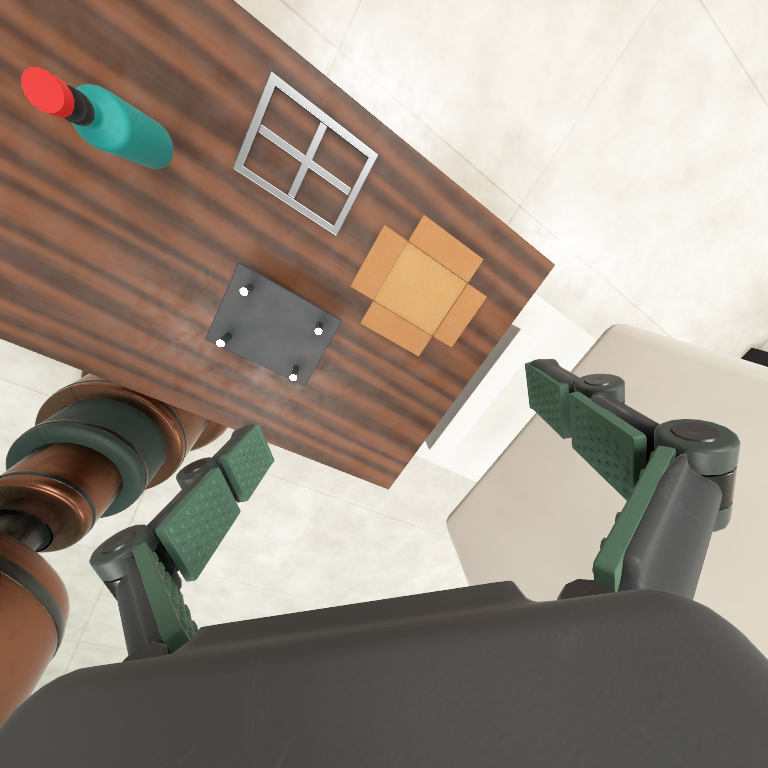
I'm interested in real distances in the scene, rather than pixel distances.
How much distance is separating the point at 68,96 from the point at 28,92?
1.05 inches

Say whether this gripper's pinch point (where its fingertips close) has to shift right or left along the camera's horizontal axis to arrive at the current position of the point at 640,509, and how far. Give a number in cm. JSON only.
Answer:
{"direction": "right", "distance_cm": 4.9}

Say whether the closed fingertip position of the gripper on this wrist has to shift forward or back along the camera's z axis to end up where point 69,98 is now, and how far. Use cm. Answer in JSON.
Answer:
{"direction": "forward", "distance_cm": 10.9}

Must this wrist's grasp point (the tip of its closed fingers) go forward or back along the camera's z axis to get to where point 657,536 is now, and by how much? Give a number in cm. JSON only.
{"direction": "back", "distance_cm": 10.5}

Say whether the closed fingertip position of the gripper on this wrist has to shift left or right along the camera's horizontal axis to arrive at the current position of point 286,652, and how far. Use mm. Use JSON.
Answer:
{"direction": "left", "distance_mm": 16}

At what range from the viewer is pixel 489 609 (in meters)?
0.042

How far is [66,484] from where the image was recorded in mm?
699

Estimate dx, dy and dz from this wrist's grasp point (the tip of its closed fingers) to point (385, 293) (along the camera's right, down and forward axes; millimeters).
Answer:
(-1, -186, 441)

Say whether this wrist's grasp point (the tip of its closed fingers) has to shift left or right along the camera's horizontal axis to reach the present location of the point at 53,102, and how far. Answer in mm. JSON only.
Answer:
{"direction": "left", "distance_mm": 282}

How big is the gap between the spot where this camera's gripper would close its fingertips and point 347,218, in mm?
489

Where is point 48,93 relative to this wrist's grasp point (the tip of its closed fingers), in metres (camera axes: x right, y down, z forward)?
(-0.283, -0.258, 0.102)

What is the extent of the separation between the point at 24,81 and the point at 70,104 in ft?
0.093

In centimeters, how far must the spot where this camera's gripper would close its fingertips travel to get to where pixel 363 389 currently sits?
52.2

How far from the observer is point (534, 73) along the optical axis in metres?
1.108

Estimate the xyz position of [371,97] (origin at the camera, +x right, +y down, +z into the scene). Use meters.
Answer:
(-0.041, -0.945, 1.074)

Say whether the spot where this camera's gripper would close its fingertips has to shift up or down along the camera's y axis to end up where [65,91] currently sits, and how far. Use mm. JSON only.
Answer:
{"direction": "up", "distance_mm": 263}

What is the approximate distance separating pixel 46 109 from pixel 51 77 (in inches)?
0.96

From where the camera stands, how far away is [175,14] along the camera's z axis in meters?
0.427

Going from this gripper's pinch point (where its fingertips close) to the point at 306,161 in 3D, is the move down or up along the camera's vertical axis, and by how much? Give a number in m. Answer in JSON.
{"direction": "up", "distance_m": 0.363}

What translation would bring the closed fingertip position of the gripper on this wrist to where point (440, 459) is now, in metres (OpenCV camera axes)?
(0.172, 0.219, 0.845)
